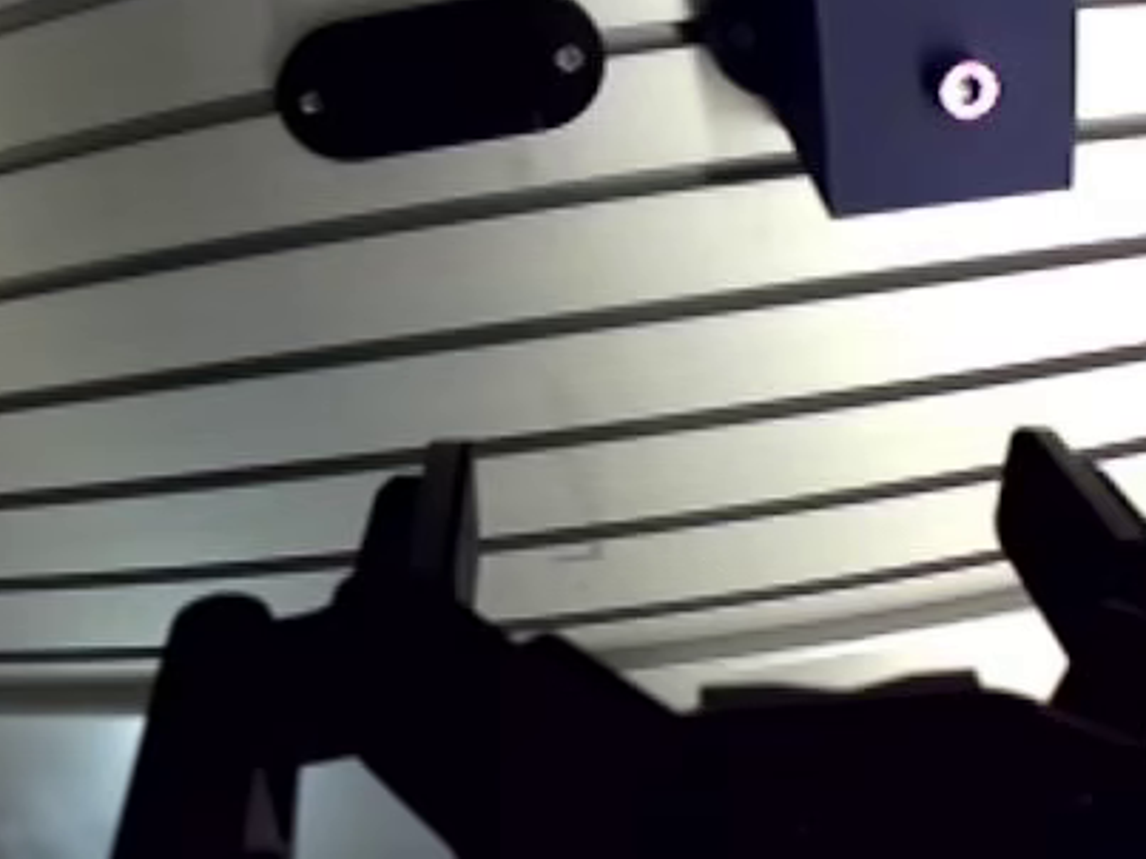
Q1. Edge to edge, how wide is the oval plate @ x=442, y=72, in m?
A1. 0.045 meters

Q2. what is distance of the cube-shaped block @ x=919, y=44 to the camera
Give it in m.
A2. 0.264 meters

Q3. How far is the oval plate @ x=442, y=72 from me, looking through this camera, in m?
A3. 0.328 meters

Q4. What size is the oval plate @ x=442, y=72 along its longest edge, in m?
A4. 0.105 meters

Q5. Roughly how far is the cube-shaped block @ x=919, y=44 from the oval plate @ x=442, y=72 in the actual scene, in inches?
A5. 5.7 inches

